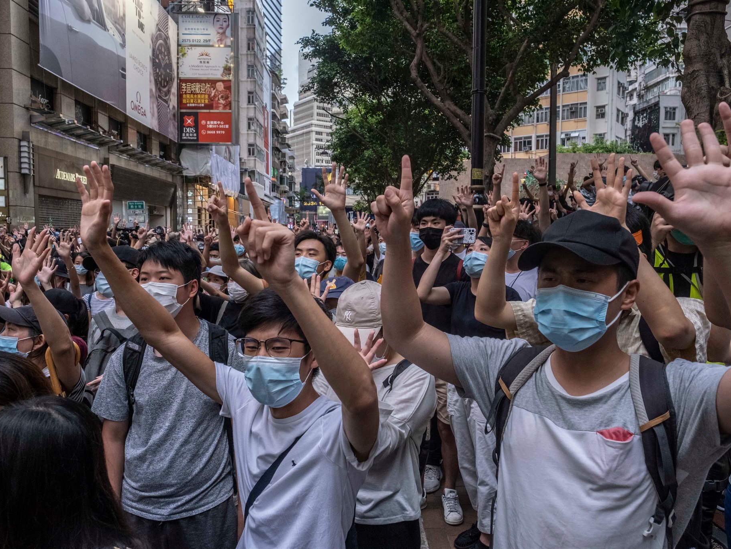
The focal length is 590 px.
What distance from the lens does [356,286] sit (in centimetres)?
294

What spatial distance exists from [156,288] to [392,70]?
17.2 metres

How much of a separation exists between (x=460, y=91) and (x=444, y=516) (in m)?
13.3

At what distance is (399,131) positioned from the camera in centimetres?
2082

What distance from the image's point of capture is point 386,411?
232cm

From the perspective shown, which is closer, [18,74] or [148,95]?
[18,74]

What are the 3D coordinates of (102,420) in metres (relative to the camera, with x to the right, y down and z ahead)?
(-1.21, 0.67, 2.73)

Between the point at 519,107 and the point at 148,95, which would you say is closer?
the point at 519,107

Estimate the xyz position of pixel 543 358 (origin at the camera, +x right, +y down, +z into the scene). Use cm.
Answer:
(56, 26, 186)

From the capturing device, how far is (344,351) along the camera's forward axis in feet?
5.72

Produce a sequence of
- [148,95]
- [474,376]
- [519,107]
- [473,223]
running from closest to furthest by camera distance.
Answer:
1. [474,376]
2. [473,223]
3. [519,107]
4. [148,95]

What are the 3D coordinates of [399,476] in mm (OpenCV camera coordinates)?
(137, 823, 2421)

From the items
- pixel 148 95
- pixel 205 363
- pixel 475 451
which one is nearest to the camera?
pixel 205 363

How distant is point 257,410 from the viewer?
2227 mm

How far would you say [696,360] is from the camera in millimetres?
2437

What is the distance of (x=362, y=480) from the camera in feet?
6.69

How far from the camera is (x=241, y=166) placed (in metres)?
55.2

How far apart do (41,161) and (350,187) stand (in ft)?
75.0

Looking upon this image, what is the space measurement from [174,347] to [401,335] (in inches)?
39.0

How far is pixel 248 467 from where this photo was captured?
209cm

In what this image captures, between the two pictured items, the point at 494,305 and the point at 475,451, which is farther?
the point at 475,451

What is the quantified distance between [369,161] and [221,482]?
21.5 meters

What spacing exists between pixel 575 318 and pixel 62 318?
94.4 inches
